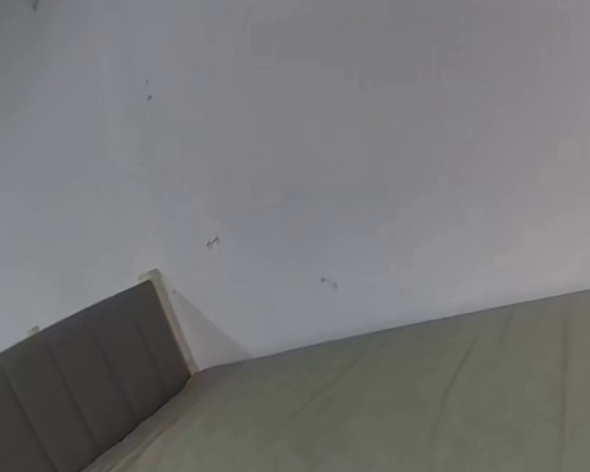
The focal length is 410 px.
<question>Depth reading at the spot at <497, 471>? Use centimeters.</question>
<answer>approx. 39.1 cm</answer>
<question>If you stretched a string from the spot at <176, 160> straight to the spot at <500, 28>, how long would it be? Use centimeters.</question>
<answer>approx. 100.7 cm</answer>
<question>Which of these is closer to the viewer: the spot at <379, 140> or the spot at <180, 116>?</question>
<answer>the spot at <379, 140></answer>
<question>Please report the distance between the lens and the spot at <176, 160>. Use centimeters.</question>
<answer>approx. 133.5 cm</answer>
